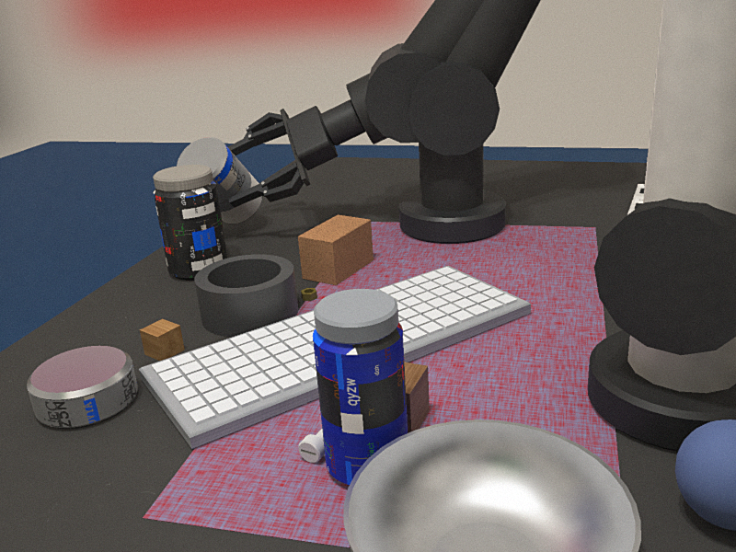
The keyboard @ 284,355 lies at roughly 643 mm from the camera.
Pixel 367,454 sits 480 mm from the camera.
The z-distance from the camera to the cube @ 162,339 is 676 mm.
The camera is separated from the can @ 82,386 by 581 mm.
